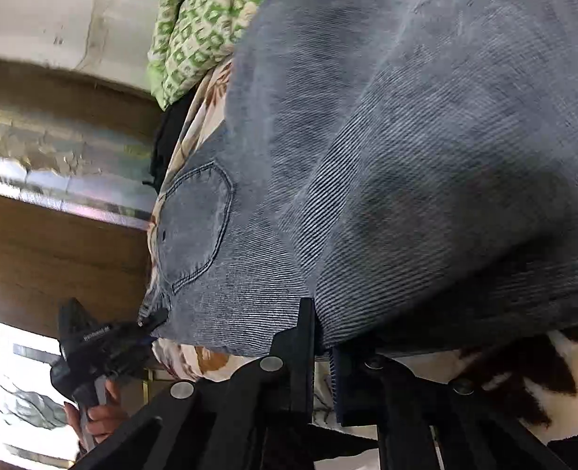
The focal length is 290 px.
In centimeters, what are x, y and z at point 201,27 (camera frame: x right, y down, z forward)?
(-19.2, -42.2, 46.4)

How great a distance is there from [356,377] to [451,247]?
4.8 cm

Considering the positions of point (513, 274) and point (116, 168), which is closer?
point (513, 274)

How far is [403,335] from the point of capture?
0.316 feet

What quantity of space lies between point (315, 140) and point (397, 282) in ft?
0.32

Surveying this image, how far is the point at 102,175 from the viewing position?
887 mm

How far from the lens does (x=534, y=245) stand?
0.07m

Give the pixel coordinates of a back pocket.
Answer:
(193, 222)

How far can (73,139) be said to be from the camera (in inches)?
32.51

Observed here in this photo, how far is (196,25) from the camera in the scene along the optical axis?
1.537ft

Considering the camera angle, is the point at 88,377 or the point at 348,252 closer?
the point at 348,252

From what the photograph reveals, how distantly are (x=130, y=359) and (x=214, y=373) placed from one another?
11.9cm

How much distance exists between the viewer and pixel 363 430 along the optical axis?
0.13 m

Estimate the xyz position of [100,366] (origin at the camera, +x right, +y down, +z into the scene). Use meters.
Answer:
(-0.222, 0.151, 0.257)

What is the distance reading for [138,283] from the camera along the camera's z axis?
87.9 cm

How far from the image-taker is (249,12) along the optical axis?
414 millimetres

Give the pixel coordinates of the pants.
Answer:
[448, 144]

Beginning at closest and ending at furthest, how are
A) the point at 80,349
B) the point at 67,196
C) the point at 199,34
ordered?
the point at 80,349
the point at 199,34
the point at 67,196

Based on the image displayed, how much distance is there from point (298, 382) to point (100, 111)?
125.7cm
